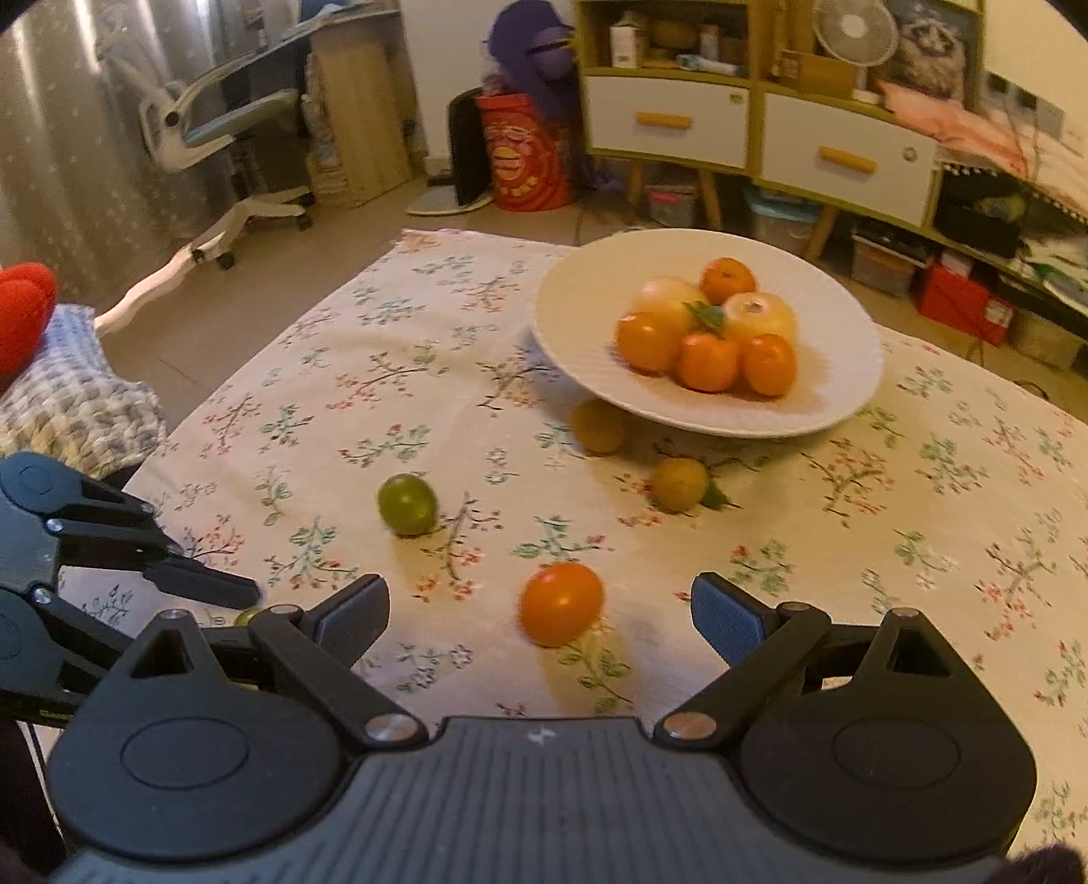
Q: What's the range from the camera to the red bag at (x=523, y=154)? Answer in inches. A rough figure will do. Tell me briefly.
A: Roughly 45 inches from the viewpoint.
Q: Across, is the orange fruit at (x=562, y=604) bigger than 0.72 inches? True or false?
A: true
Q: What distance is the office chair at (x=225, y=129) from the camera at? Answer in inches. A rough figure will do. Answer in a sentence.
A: The office chair at (x=225, y=129) sits about 43 inches away.
